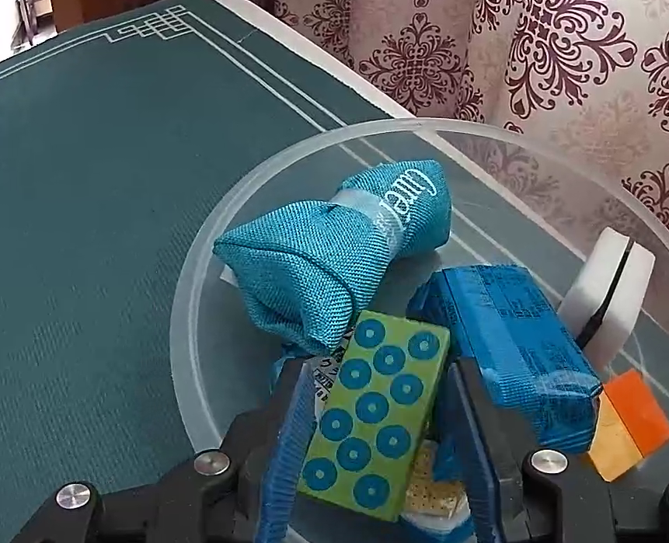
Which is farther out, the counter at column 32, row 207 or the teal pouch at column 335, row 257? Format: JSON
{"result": "counter"}
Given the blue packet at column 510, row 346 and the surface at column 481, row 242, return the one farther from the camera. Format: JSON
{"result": "surface at column 481, row 242"}
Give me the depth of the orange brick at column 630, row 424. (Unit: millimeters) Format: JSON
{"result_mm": 135}
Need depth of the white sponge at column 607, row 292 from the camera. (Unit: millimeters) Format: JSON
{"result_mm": 154}
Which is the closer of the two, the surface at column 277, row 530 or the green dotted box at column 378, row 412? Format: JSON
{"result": "surface at column 277, row 530"}
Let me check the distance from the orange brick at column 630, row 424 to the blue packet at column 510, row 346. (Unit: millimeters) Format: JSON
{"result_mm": 54}
